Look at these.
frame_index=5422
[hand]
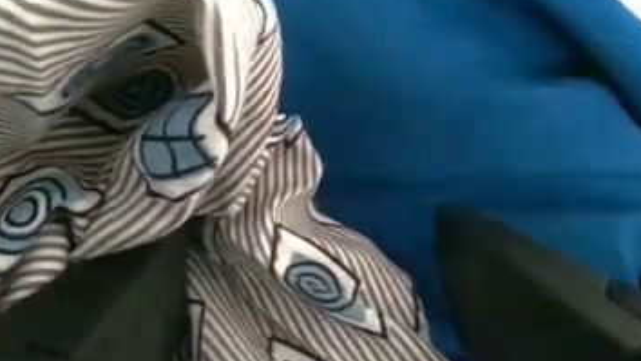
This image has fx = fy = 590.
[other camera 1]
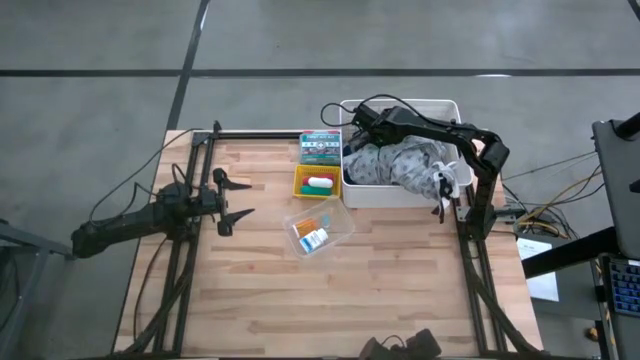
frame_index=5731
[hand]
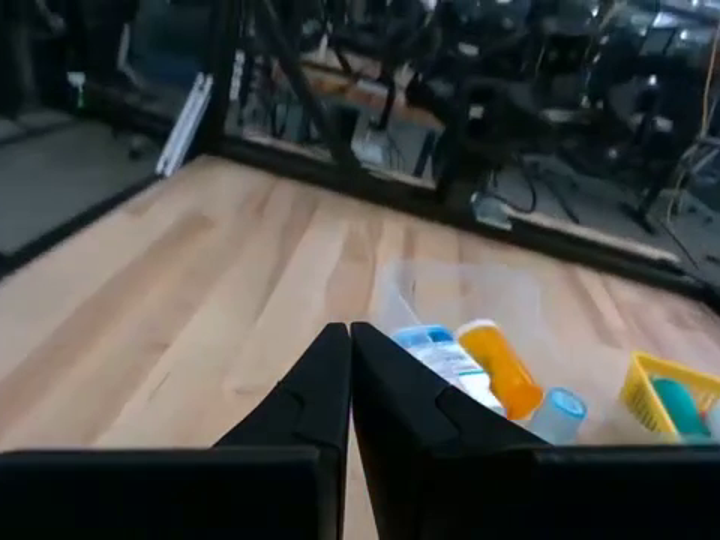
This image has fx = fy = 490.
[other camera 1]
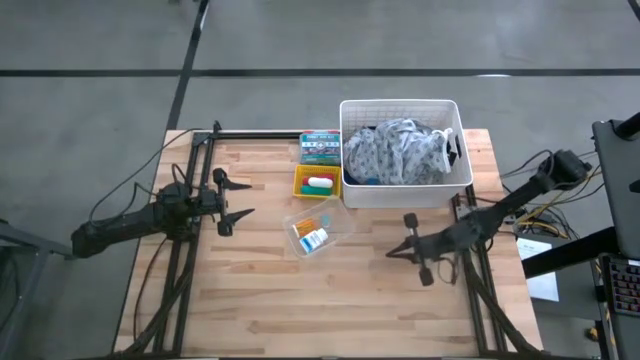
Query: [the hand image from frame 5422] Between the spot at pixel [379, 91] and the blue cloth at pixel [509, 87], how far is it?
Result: The distance separating the blue cloth at pixel [509, 87] and the spot at pixel [379, 91] is roughly 2.5 centimetres.
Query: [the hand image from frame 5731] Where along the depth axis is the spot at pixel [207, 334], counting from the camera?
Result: In camera coordinates, the spot at pixel [207, 334] has a depth of 35.1 centimetres.
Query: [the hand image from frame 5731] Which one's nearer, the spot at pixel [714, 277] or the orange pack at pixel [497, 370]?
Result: Of the spot at pixel [714, 277] and the orange pack at pixel [497, 370], the one in front from the camera's view is the orange pack at pixel [497, 370].
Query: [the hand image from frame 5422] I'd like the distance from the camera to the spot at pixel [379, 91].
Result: From the look of it, the spot at pixel [379, 91] is 11.6 centimetres from the camera.
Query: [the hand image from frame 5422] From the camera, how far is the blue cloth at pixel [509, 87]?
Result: The scene depth at the blue cloth at pixel [509, 87] is 11.7 centimetres.
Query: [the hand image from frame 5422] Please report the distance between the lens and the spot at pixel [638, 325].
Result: The spot at pixel [638, 325] appears at a camera distance of 6.7 centimetres.
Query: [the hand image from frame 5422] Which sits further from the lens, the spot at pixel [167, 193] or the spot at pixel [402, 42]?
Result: Of the spot at pixel [402, 42] and the spot at pixel [167, 193], the more remote from the camera is the spot at pixel [402, 42].
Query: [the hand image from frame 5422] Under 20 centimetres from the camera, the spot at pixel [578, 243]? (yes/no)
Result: Yes.
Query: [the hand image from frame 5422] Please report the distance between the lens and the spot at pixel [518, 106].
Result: Along the camera's viewing axis, the spot at pixel [518, 106] is 11.7 centimetres out.
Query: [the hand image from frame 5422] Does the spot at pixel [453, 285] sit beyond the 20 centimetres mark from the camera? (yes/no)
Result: No.
